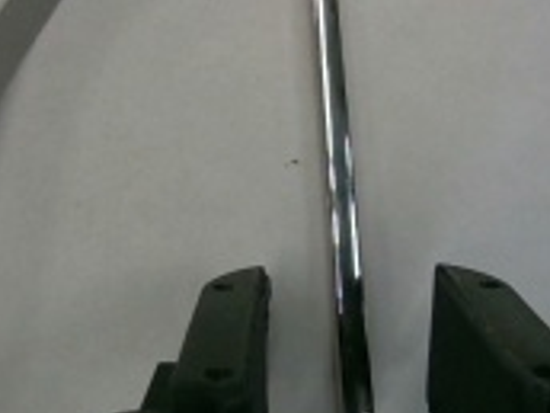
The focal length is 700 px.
Can you tell how far the spot at pixel <247, 136> is from the camera? (Unit: centimeters) Answer: Roughly 12.0 cm
Camera-to-spot at pixel <362, 379> range? (Unit: centimeters) Answer: Roughly 11.6 cm
Depth of the spot at pixel <52, 68> from the viewer? (Unit: centimeters) Answer: Roughly 11.8 cm
How far away from the viewer does the spot at pixel <142, 200> sit? (Unit: centimeters) Answer: Roughly 11.8 cm
Tell me the distance between the camera and the spot at pixel <23, 155>. (Unit: centimeters) Answer: Roughly 11.7 cm
please estimate depth for the spot at pixel <522, 104>
(Unit: centimeters) Answer: Roughly 12.4 cm
How far from the camera would you say the spot at pixel <417, 212> is? (Unit: centimeters) Answer: Roughly 12.1 cm
